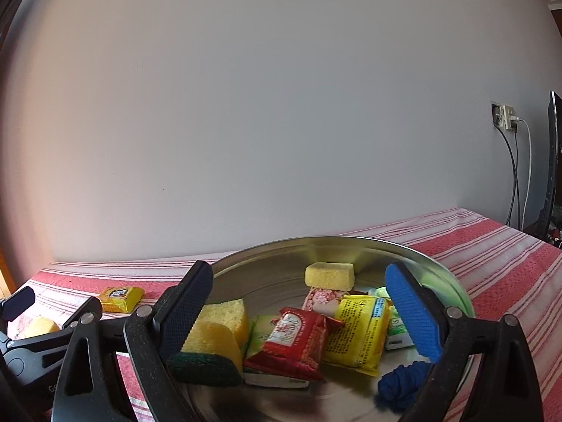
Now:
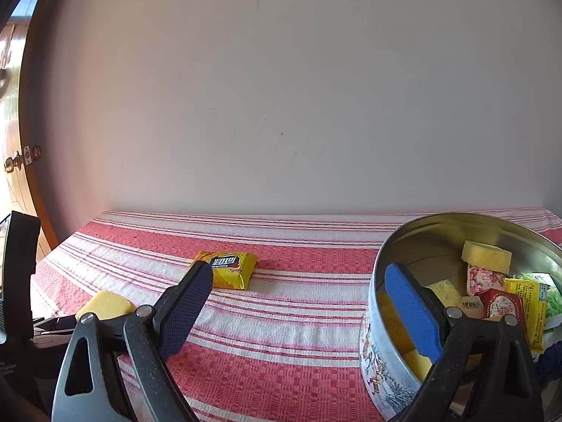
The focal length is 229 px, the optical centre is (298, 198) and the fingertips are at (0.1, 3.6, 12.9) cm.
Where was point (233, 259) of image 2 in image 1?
[124, 291]
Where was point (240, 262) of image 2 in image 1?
[127, 293]
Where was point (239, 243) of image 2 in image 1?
[137, 281]
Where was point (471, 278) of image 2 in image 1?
[310, 298]
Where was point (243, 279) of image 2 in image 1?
[127, 304]
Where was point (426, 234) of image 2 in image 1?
[277, 261]
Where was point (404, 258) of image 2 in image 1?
[244, 284]
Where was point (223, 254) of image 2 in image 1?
[120, 288]
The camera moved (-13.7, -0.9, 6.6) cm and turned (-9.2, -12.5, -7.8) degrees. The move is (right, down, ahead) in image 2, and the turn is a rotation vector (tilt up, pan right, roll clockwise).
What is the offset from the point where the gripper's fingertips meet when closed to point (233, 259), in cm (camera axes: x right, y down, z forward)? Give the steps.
Same point in image 1: (124, 291)
Lens distortion: too large to triangulate
Depth by eye: about 25.0 cm
Right of the camera: about -7.4 cm
Down from the camera: about 7.0 cm
From the fingertips = (right, down, depth) - fingertips = (-7.4, 7.0, 25.0) - (0.1, 3.6, 12.9) = (-7.5, 3.4, 12.1) cm
Between the fingers? no
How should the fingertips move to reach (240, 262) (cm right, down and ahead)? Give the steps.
Same point in image 1: (127, 293)
Lens distortion: too large to triangulate
Depth by eye: about 24.4 cm
Right of the camera: about -6.4 cm
Down from the camera: about 7.2 cm
From the fingertips = (right, down, depth) - fingertips = (-6.4, 7.2, 24.4) - (0.1, 3.6, 12.9) = (-6.5, 3.6, 11.5) cm
Between the fingers? no
